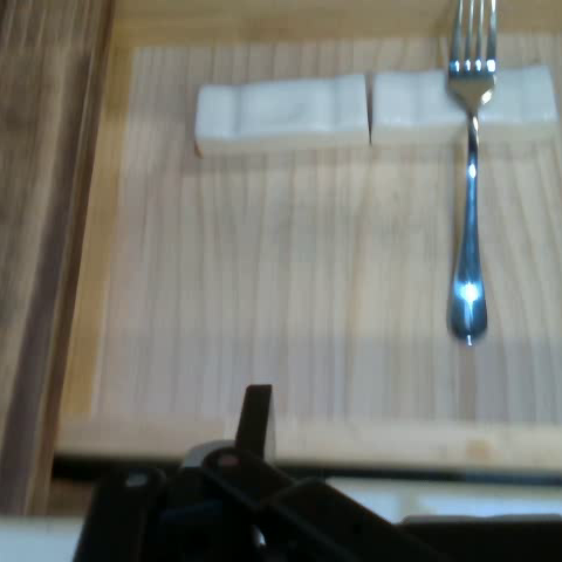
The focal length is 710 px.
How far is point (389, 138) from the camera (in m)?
0.425
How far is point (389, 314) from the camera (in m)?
0.402
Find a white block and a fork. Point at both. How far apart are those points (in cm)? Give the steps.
White block: at (314, 111), depth ~ 42.5 cm
Fork: at (470, 69), depth ~ 41.4 cm
Gap in the image plane ~ 9.2 cm
Depth gap = 42.5 - 41.4 = 1.1 cm
Total distance = sqrt(gap in the image plane**2 + depth gap**2) = sqrt(9.2**2 + 1.1**2) = 9.3 cm
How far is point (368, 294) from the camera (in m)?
0.407
